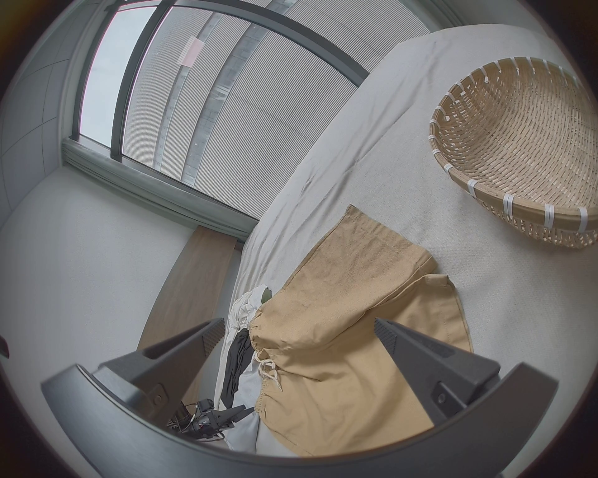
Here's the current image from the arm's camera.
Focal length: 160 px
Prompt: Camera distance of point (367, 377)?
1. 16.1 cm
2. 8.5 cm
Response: 1.

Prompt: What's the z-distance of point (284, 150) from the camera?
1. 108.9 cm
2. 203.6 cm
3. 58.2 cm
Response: 1.

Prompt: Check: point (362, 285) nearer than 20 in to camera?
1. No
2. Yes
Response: 2.

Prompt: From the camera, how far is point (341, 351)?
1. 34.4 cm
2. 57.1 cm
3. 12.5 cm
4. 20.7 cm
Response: 4.

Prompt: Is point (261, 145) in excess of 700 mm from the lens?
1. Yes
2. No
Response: 1.

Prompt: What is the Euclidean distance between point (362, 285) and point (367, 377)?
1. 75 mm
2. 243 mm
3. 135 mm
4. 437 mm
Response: 3.

